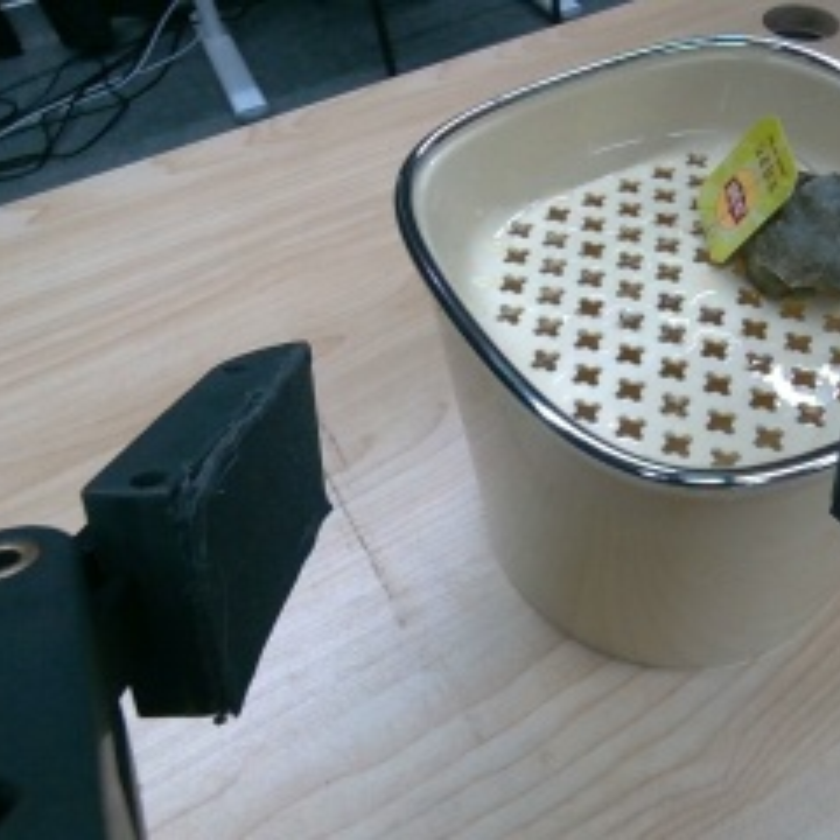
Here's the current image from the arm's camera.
With col = 1 - int(2 * x / width), which index would the cream container at (579, 456) get, column 0 or column 1?
column 0
Would a gripper entering from the right border of the photo reach the cream container at (579, 456) sooner than one entering from the left border?
yes
Someone sharing the camera's viewpoint is told to glance toward the yellow tag at (750, 166). With 12 o'clock straight ahead, should they glance nearer 9 o'clock or 3 o'clock?
3 o'clock
To get the yellow tag at (750, 166) out of the picture by the shortest sideways route, do I slide it right or left?
right
Viewed in portrait after a clockwise quarter-turn, does the used tea bag at (824, 232) lie toward the top or bottom?
bottom
